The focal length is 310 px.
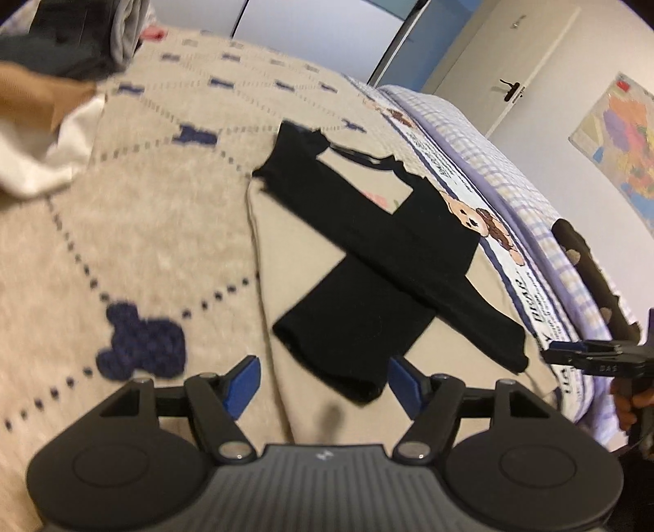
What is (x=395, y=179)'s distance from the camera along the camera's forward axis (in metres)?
0.475

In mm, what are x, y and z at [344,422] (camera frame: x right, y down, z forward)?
(12, 86, 185)

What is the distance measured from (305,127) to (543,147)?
1.853 m

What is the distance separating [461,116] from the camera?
4.130 feet

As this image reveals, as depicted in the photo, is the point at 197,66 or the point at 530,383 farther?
the point at 197,66

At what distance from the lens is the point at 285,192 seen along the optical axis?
29.5cm

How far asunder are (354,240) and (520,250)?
0.521m

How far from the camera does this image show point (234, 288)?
0.706 ft

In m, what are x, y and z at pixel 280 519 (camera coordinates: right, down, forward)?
(-0.007, 0.038, 0.039)

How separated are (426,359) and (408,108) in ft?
3.858

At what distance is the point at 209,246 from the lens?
0.747ft

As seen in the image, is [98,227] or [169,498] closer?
[169,498]

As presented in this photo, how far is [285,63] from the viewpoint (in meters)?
0.842

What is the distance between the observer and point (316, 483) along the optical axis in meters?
0.049

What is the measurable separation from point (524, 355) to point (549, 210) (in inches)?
30.96

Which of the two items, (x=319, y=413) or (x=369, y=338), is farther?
(x=369, y=338)

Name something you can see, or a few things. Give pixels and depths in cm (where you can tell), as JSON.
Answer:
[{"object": "shirt", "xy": [408, 228], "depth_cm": 37.8}, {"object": "beige blanket", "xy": [143, 213], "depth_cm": 21.8}, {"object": "dark handle", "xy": [513, 89], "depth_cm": 148.2}, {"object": "coloured map", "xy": [621, 143]}]

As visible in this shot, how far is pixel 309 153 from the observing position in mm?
371
